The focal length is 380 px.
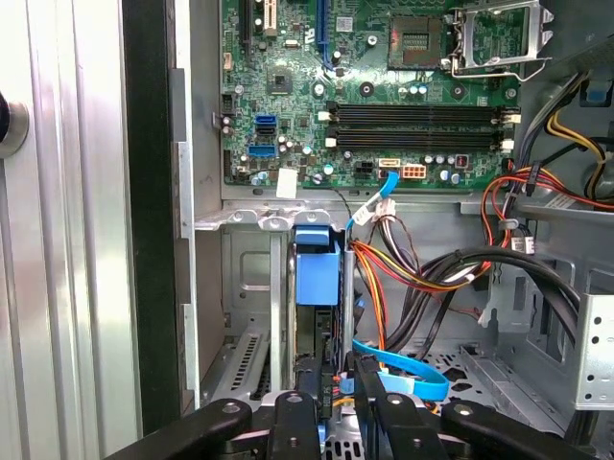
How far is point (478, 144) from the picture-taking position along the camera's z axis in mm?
314

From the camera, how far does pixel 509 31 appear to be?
0.305 m

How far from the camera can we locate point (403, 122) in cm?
31.4

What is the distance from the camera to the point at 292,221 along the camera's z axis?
18.8cm

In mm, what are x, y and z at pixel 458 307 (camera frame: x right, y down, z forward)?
(141, 68, 352)

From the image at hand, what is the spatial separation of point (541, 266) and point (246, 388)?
0.209m

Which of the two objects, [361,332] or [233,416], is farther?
[361,332]

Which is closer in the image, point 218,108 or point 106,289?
point 218,108

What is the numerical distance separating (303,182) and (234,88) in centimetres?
9.7

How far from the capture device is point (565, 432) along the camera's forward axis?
0.780ft

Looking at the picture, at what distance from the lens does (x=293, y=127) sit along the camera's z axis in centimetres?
31.9

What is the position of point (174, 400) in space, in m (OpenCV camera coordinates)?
(-0.065, 0.081, 0.183)

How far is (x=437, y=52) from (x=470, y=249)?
0.537 ft

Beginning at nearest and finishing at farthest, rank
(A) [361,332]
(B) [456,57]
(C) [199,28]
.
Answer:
(C) [199,28]
(B) [456,57]
(A) [361,332]

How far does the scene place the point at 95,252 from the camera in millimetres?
354

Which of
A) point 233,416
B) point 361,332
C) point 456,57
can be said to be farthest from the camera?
point 361,332

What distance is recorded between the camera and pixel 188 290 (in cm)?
18.3

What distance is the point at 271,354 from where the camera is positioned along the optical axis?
20.0 centimetres

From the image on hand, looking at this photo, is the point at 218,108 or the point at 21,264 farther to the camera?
the point at 21,264

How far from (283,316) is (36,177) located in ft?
0.953

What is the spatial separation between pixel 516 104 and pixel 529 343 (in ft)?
0.637

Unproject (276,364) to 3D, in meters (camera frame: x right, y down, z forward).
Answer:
(-0.016, 0.069, 0.200)

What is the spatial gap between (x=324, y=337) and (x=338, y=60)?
0.741 feet
